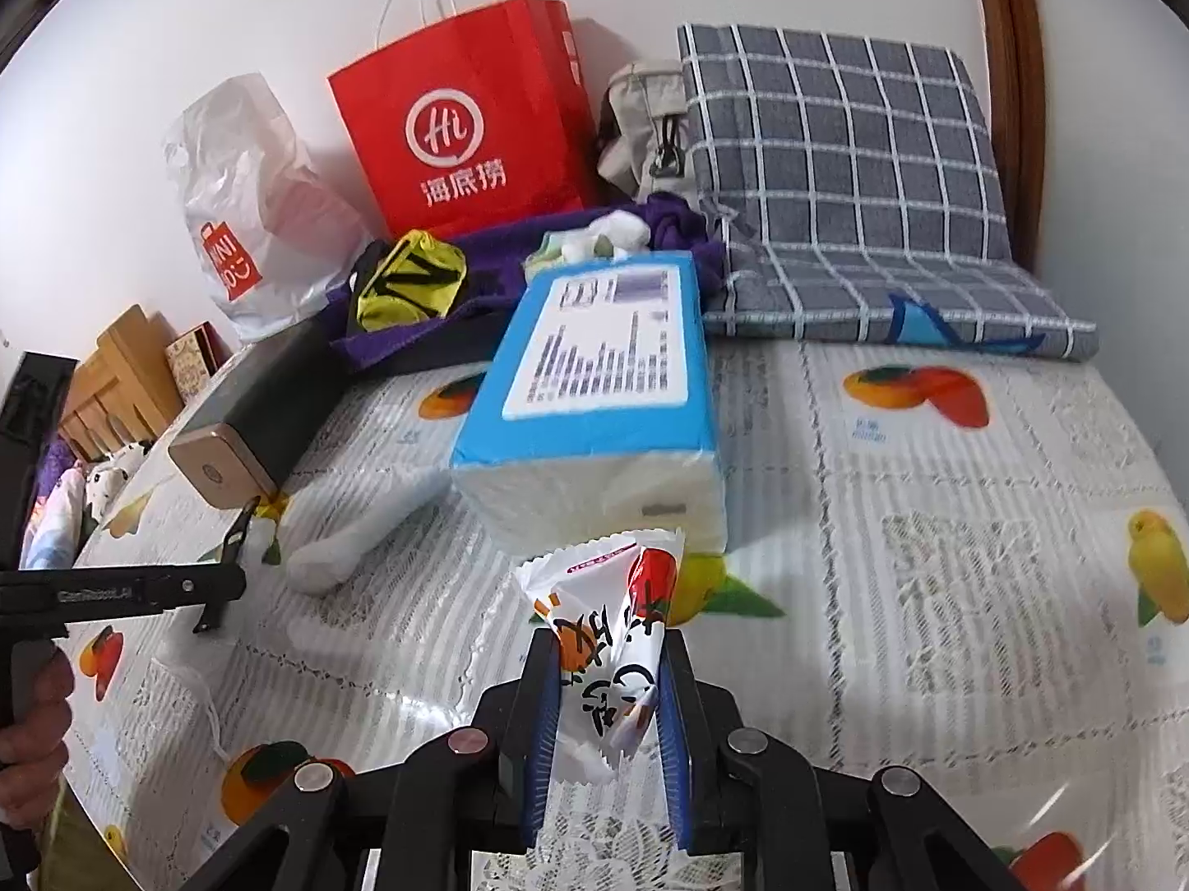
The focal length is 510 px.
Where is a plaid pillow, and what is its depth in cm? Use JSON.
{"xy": [841, 159], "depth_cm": 28.9}
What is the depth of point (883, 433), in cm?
20.9
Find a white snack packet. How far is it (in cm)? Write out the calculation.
Location: (603, 593)
Edge pixels: (597, 540), (635, 750)
Apparent size = √((635 - 597)² + (750 - 540)²) = 213 px
Physical size ≈ 5.2 cm
Distance = focal length × physical size / apparent size = 510 × 5.2 / 213 = 12.5 cm
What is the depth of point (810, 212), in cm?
31.5
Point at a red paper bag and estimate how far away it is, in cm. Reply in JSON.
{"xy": [466, 117], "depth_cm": 35.7}
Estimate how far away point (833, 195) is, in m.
0.305
